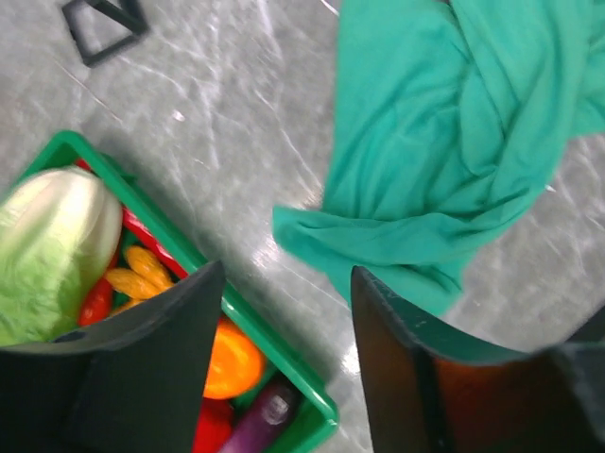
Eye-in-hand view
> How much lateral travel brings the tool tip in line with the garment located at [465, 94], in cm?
Right 14.3 centimeters
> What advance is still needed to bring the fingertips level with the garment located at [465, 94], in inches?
8.2 inches
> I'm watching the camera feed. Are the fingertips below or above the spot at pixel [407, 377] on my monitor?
Above
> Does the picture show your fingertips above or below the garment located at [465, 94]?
Below
